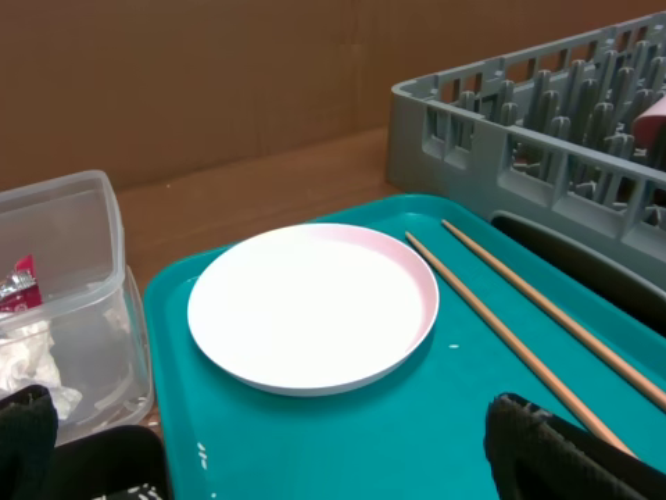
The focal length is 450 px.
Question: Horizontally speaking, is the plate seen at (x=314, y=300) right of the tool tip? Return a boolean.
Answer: True

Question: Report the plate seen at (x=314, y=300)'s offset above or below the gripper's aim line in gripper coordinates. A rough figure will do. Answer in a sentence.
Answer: In the gripper's frame, the vertical correction needed to align with the plate seen at (x=314, y=300) is 12 cm down.

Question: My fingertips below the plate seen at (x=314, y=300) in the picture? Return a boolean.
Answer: True.

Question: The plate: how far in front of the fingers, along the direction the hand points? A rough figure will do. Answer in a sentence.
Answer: Moving straight along its axis, the tool tip reaches the level of the plate after 23 cm.

